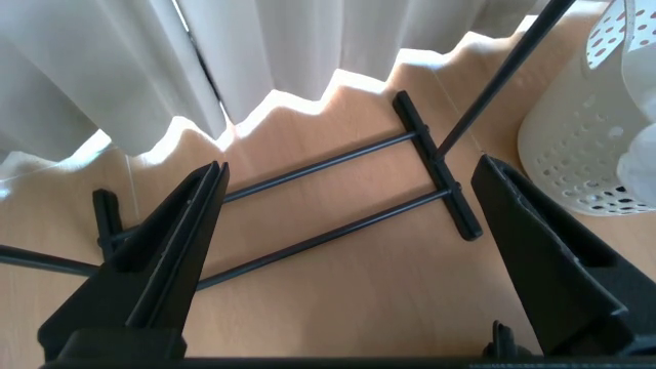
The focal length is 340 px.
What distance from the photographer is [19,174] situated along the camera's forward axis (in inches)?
31.12

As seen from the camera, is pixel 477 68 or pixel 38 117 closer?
pixel 38 117

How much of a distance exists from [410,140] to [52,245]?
869 millimetres

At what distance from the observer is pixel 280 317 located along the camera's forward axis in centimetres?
69.6

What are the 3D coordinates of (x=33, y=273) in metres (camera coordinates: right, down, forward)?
(-0.636, 0.188, 0.718)

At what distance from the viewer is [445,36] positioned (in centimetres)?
87.0

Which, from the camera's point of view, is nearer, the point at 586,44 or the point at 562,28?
the point at 586,44

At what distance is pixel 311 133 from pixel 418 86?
1.086ft

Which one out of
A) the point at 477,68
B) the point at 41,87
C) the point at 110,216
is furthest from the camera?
the point at 477,68

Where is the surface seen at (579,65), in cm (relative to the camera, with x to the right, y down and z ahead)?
(46.6, -22.4, 61.4)

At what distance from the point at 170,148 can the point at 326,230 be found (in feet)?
1.436

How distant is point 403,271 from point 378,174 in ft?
0.766

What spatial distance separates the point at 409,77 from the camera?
0.932 metres

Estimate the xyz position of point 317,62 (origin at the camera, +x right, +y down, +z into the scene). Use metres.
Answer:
(-0.021, -0.275, 0.741)

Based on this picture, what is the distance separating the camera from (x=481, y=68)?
0.955 metres

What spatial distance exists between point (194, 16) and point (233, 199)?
393 mm

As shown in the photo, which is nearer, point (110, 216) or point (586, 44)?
point (586, 44)

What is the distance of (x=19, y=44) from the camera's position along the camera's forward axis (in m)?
0.458

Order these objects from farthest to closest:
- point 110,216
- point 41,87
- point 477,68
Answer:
point 477,68 > point 110,216 > point 41,87

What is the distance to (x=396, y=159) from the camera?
32.93 inches

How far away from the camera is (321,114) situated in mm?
880

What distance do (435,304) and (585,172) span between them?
402 mm

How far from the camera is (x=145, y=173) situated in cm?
80.6
